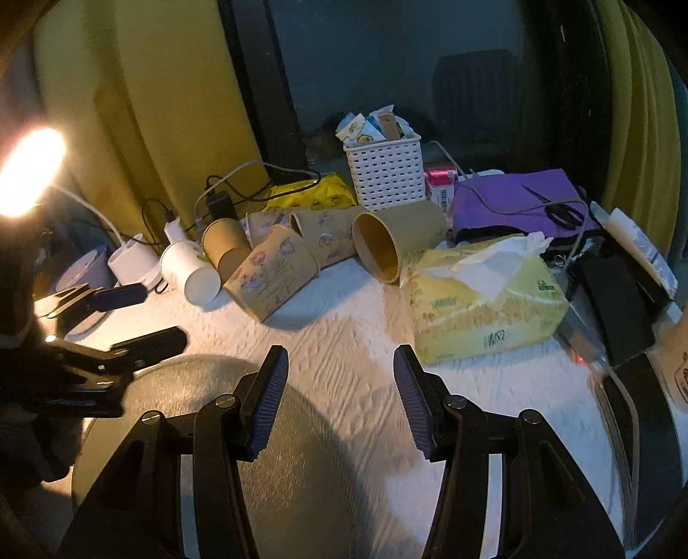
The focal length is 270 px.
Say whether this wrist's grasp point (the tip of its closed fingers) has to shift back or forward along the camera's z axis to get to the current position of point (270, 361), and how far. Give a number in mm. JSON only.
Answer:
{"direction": "back", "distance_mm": 25}

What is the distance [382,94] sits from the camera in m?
0.40

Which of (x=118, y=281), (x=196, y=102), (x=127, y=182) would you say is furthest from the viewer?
(x=118, y=281)

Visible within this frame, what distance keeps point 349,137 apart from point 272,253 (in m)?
0.20

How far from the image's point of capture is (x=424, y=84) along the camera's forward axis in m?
0.41

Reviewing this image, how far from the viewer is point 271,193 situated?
382 millimetres

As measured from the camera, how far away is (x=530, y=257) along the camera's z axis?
15.7 cm

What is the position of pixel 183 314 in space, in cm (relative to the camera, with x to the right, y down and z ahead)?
(-20.4, 4.3, 29.8)

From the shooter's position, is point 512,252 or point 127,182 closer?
point 512,252

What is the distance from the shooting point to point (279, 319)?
258mm

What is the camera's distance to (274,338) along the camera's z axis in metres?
0.24

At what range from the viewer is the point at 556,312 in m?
0.14

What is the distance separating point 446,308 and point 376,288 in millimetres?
110

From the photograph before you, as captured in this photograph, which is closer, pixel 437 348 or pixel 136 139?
pixel 437 348

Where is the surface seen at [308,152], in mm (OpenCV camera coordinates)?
(-58, -232, 433)

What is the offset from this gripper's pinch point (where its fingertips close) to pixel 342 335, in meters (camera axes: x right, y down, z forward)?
(0.001, 0.010, 0.099)

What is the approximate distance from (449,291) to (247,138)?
358mm

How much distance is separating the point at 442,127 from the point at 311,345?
0.53 m

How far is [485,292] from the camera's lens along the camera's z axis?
13.1 centimetres

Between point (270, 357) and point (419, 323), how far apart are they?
9.8 centimetres

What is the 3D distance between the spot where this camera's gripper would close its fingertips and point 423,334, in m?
0.06

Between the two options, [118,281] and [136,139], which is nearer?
[136,139]

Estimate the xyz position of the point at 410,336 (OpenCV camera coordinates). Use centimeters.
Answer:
(5.6, 4.5, 20.8)

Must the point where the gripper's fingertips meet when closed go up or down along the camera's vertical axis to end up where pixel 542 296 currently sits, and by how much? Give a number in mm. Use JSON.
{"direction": "up", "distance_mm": 27}

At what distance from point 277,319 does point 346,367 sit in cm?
9.4

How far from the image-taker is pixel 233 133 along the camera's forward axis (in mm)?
329

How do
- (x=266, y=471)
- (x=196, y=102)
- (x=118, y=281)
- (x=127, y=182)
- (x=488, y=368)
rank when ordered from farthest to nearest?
1. (x=118, y=281)
2. (x=127, y=182)
3. (x=196, y=102)
4. (x=488, y=368)
5. (x=266, y=471)
